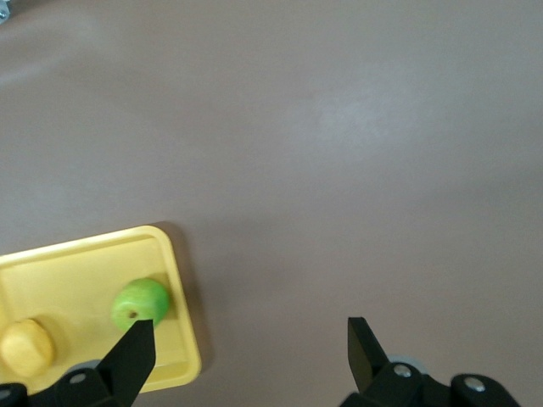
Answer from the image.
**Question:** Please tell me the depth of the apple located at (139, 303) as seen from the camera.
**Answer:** 47.1 centimetres

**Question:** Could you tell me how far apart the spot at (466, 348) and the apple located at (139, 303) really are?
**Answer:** 52.8 centimetres

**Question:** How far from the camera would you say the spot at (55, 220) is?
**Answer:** 52.8 centimetres

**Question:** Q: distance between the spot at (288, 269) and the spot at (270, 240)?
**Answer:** 5.6 centimetres

